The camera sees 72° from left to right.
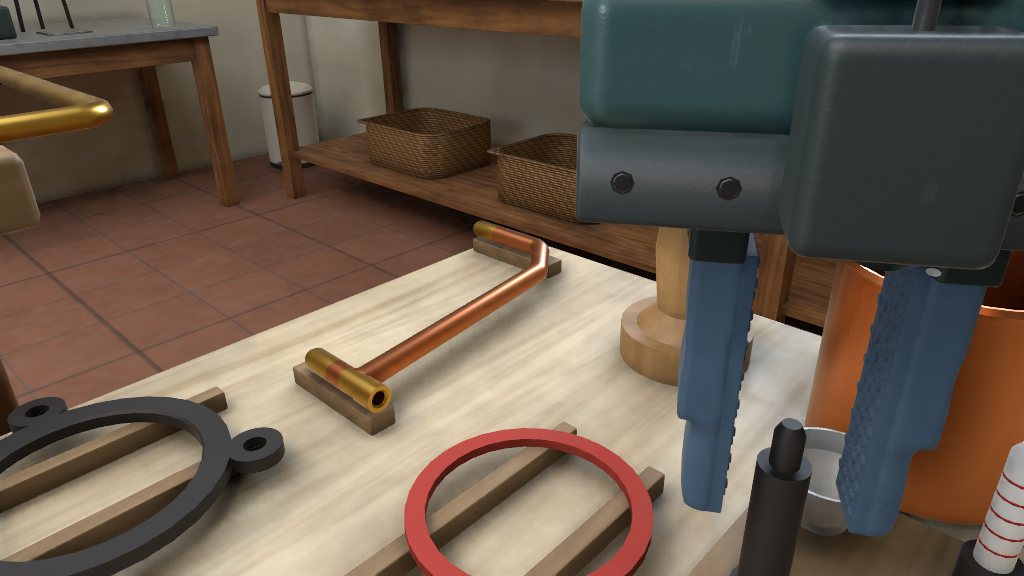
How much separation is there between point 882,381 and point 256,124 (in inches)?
148.80

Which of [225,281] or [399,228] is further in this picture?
[399,228]

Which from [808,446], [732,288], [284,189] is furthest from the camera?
[284,189]

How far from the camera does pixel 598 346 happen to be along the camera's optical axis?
384 mm

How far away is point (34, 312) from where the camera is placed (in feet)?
6.74

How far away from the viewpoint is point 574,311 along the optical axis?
421mm

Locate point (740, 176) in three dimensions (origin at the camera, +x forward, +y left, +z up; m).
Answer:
(0.136, -0.044, 0.022)

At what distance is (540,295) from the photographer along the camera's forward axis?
441 millimetres

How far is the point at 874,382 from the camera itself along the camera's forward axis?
0.17m

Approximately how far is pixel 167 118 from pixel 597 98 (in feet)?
11.77

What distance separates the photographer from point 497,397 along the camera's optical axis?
34.1 centimetres

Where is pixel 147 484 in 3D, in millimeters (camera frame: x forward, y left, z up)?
(289, 150, -81)

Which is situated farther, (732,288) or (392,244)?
(392,244)

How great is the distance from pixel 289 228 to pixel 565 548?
2.58 m

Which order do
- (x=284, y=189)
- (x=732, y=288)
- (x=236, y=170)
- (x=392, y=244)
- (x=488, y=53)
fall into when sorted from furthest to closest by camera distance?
(x=236, y=170) → (x=284, y=189) → (x=488, y=53) → (x=392, y=244) → (x=732, y=288)

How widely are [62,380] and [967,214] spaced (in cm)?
200.9

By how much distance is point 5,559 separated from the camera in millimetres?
241

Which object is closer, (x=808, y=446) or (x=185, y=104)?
(x=808, y=446)

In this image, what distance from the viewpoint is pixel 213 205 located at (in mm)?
2910

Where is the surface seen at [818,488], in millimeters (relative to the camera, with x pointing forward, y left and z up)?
(245, -107, -70)

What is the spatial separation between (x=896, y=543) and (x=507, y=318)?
0.771 ft

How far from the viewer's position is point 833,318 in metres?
0.28

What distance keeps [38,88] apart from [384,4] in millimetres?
1775
